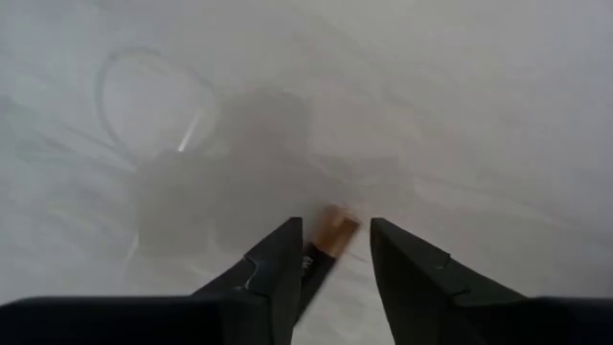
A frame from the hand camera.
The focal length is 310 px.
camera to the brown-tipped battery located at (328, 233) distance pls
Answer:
Maybe 4.7 in.
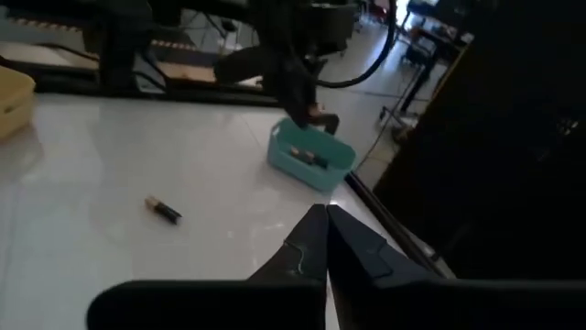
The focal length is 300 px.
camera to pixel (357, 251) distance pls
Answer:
Maybe 2.7 in.
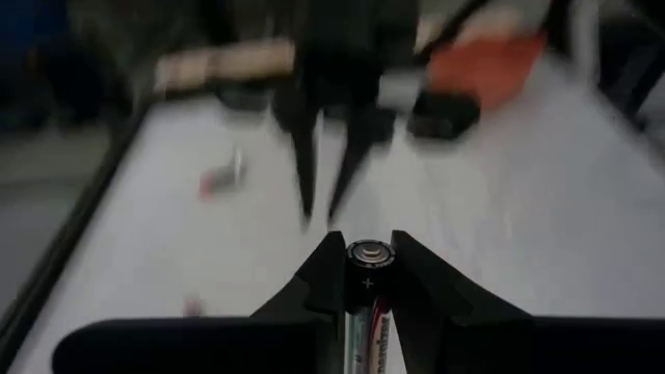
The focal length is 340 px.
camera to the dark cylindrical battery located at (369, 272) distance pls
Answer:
Maybe 3.3 in.
